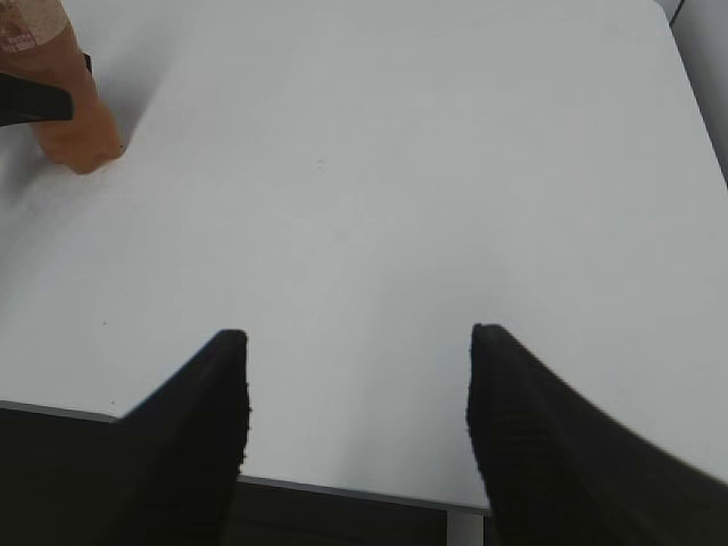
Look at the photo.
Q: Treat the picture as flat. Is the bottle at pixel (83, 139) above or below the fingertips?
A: above
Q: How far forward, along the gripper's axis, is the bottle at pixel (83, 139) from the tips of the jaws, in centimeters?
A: around 34.5 cm
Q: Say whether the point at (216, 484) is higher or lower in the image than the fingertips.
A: lower
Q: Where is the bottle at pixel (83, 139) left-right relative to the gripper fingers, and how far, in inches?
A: left: 8.3 in
